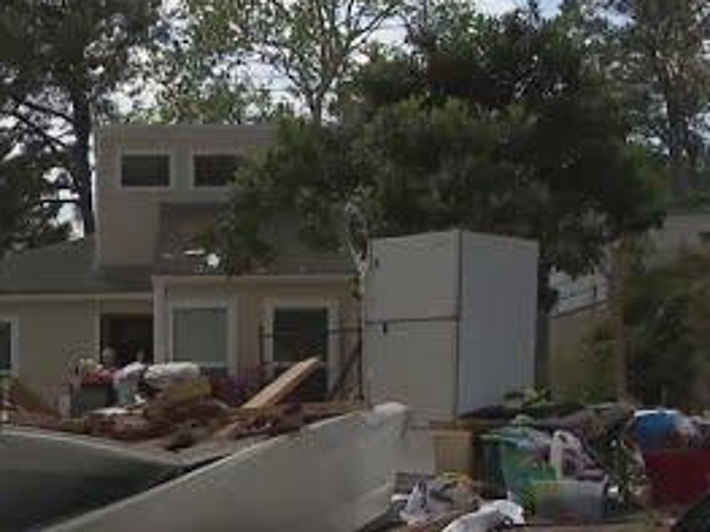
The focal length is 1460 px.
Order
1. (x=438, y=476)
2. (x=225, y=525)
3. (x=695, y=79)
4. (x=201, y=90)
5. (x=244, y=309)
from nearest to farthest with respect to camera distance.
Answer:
(x=225, y=525) → (x=438, y=476) → (x=695, y=79) → (x=244, y=309) → (x=201, y=90)

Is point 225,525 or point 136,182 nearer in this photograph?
point 225,525

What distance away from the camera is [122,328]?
27685 mm

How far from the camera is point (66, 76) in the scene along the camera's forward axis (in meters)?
44.9

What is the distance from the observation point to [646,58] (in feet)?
111

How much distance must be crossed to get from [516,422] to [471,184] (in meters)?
7.71

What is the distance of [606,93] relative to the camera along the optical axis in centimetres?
2168

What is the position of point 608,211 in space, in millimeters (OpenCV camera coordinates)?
(3653, -758, 21827)

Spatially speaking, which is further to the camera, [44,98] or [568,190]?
[44,98]

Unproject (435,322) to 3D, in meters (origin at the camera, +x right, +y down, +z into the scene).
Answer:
(0.75, 0.53, 13.78)

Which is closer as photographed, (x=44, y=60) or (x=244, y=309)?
(x=244, y=309)

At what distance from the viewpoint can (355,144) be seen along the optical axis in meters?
21.1

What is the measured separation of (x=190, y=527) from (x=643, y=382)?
14.2 meters

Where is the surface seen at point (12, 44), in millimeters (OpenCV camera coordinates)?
(-10351, -6691, 44163)

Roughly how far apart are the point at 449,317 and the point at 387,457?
492 cm

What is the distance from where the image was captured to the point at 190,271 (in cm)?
2503

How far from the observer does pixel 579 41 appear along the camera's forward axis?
73.3ft

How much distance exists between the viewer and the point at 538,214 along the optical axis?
20252mm

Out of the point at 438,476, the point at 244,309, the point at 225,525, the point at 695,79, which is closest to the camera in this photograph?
the point at 225,525

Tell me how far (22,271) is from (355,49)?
54.3 feet

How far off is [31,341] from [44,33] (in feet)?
64.7

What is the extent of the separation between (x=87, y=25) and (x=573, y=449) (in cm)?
3580

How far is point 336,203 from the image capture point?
2149cm
